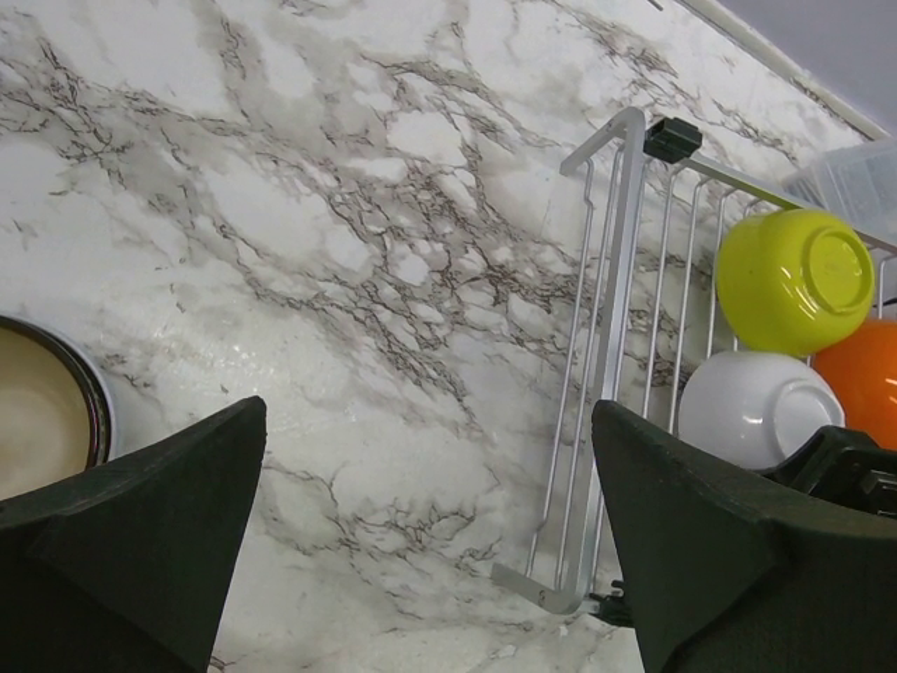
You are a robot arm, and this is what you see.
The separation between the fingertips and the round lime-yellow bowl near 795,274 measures 0.31 m.
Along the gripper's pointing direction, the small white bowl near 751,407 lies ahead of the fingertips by 0.11 m.
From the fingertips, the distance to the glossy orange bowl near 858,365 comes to 0.38 m.
